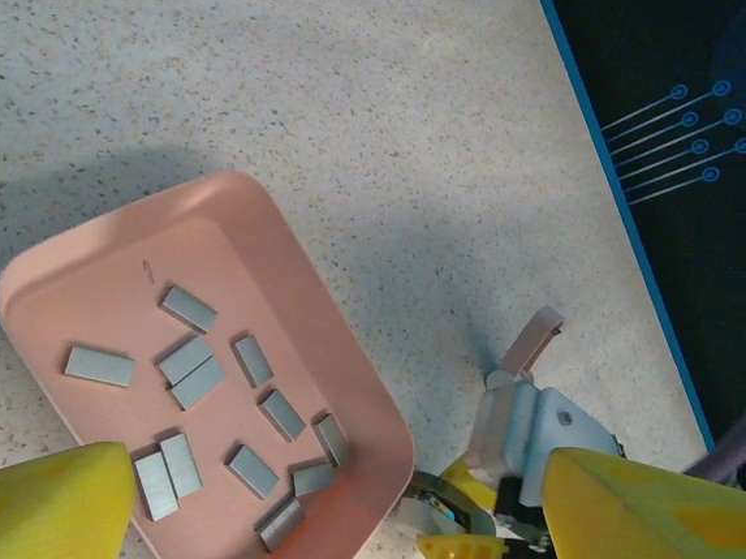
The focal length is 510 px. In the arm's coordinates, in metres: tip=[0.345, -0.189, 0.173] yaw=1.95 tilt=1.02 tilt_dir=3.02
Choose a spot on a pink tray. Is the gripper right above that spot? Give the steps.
Pink tray: at (227, 254)
Where the gripper would land: (101, 477)
Error right in the picture ≈ 0.046 m
Error up in the picture ≈ 0.114 m
Picture right, in the arm's axes = (cos(yaw), sin(yaw)) = (cos(1.95), sin(1.95)) = (-0.370, 0.929)
Picture up, in the arm's axes = (-sin(yaw), cos(yaw)) = (-0.929, -0.370)
Move = error right * picture right + error up * picture up = 0.046 * (-0.370, 0.929) + 0.114 * (-0.929, -0.370) = (-0.123, 0.001) m
Goal = tip + move = (0.345, -0.189) + (-0.123, 0.001) = (0.222, -0.188) m
Length of the move = sqrt((-0.123)^2 + 0.001^2) = 0.123 m
Lined up (within 0.02 m)? 0.123 >= 0.02, so no
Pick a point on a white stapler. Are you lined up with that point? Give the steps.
White stapler: at (537, 425)
Where the gripper would land: (101, 477)
Error right in the picture ≈ 0.125 m
Error up in the picture ≈ 0.020 m
Picture right, in the arm's axes = (cos(yaw), sin(yaw)) = (cos(1.95), sin(1.95)) = (-0.370, 0.929)
Picture up, in the arm's axes = (-sin(yaw), cos(yaw)) = (-0.929, -0.370)
Move = error right * picture right + error up * picture up = 0.125 * (-0.370, 0.929) + 0.020 * (-0.929, -0.370) = (-0.065, 0.109) m
Goal = tip + move = (0.345, -0.189) + (-0.065, 0.109) = (0.280, -0.080) m
Length of the move = sqrt((-0.065)^2 + 0.109^2) = 0.127 m
Lined up (within 0.02 m)? 0.127 >= 0.02, so no
